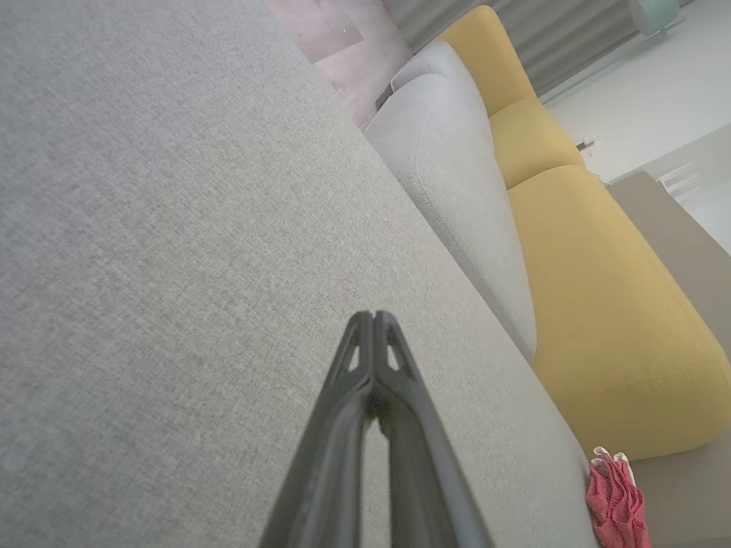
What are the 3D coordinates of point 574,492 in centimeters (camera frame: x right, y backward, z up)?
(26.7, -44.9, -27.9)

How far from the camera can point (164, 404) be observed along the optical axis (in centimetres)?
13.3

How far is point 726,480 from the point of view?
73.6cm

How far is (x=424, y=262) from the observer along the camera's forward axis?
0.360 m

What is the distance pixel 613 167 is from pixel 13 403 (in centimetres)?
237.6

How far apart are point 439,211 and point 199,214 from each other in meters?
0.549

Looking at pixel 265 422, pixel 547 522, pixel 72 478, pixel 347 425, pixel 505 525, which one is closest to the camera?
pixel 347 425

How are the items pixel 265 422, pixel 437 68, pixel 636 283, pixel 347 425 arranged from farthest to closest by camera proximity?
pixel 437 68, pixel 636 283, pixel 265 422, pixel 347 425

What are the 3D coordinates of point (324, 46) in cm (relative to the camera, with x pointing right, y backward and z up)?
(-16.9, -157.1, 94.5)

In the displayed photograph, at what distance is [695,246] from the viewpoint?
124.0 centimetres

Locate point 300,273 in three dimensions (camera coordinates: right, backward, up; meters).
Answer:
(-0.037, -0.211, 0.000)

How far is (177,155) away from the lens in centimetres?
18.0

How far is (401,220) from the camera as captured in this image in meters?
0.367

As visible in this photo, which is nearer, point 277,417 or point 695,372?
point 277,417

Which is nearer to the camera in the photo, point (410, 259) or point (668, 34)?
point (410, 259)

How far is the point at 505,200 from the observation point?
1.245 meters

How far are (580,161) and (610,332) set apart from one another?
1092 millimetres

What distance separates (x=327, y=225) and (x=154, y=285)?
126 millimetres

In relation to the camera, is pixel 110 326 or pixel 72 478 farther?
pixel 110 326

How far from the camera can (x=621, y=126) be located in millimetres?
2180

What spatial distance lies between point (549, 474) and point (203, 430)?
0.397 metres

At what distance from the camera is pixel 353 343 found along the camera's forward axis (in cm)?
9.3

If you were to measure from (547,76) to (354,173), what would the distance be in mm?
3834
